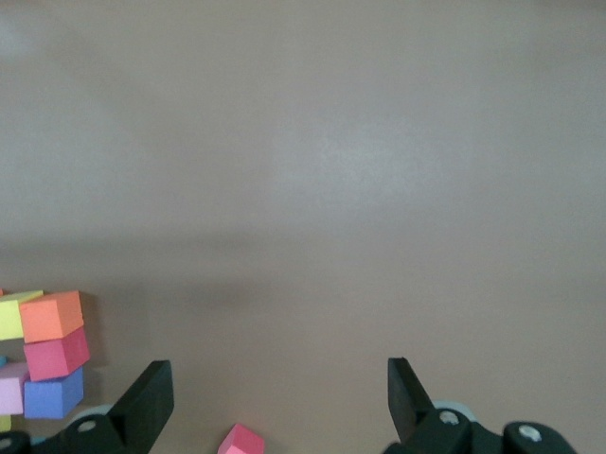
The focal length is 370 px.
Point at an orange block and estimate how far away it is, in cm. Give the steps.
Pixel: (51, 316)
Opposite edges: (48, 295), (55, 339)
Size in pixels = √((55 - 48)² + (339 - 295)²) = 45 px
True size ≈ 6.9 cm
Depth = focal length × true size / size in pixels = 370 × 6.9 / 45 = 56.7 cm
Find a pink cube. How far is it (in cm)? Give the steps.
Pixel: (240, 440)
Opposite edges: (224, 438), (262, 438)
Size in pixels = 262 - 224 = 38 px
True size ≈ 6.7 cm
Depth = focal length × true size / size in pixels = 370 × 6.7 / 38 = 65.2 cm
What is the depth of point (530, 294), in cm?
64.2
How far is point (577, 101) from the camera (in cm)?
61.2
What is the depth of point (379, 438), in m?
0.660
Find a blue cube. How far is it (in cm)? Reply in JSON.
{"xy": [51, 399], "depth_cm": 57.7}
